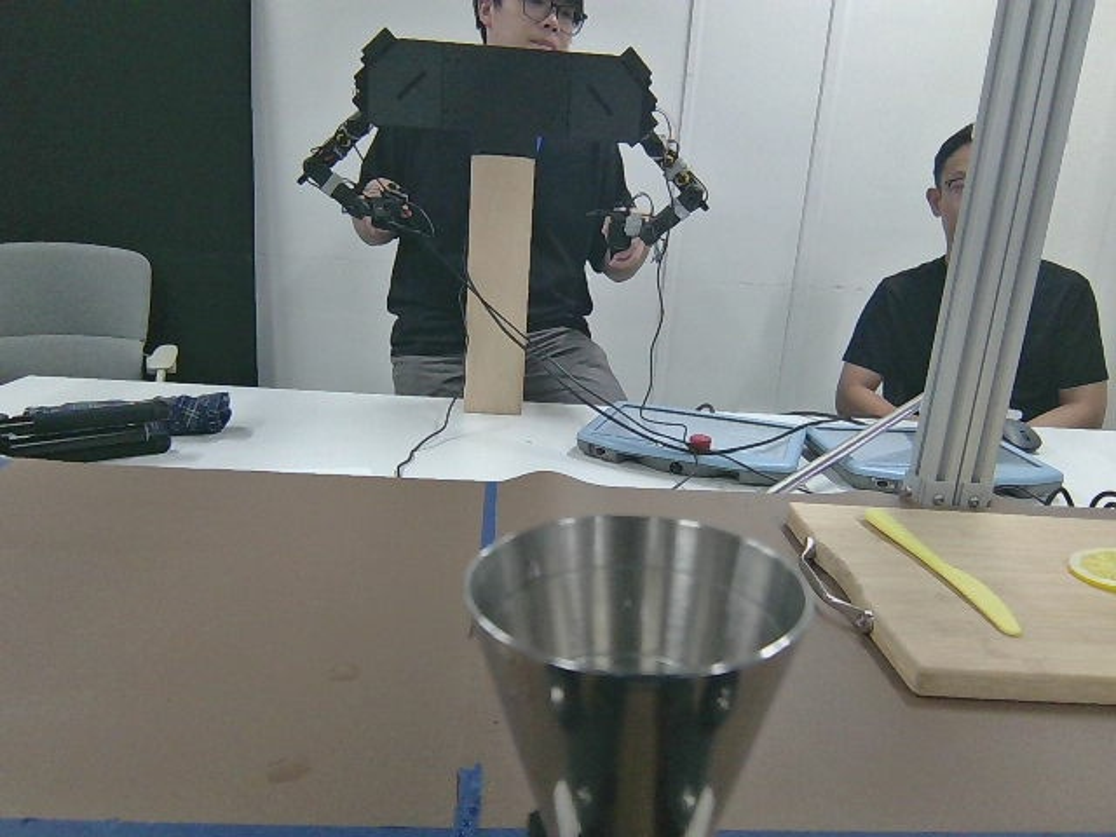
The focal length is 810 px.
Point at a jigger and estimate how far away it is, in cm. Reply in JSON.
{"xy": [640, 635], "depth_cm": 13.1}
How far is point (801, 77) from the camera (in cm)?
243.8
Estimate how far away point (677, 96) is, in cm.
243.0
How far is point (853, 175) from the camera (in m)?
2.523
